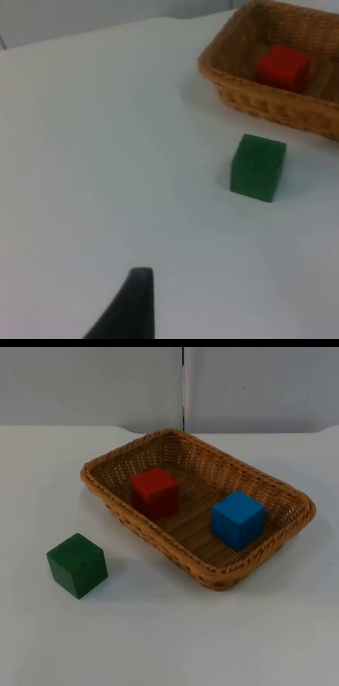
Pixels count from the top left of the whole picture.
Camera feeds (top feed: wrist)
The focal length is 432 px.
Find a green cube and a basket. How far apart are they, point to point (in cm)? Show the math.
Green cube: at (258, 167), depth ≈ 45.2 cm
Basket: at (289, 113), depth ≈ 52.5 cm
Difference in the image plane ≈ 8.4 cm
Depth difference = 52.5 − 45.2 = 7.3 cm
Total distance = √(difference in the image plane² + depth difference²) = √(8.4² + 7.3²) = 11.1 cm
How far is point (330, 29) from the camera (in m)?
0.599
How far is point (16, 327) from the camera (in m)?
0.410
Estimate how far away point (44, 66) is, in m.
0.679
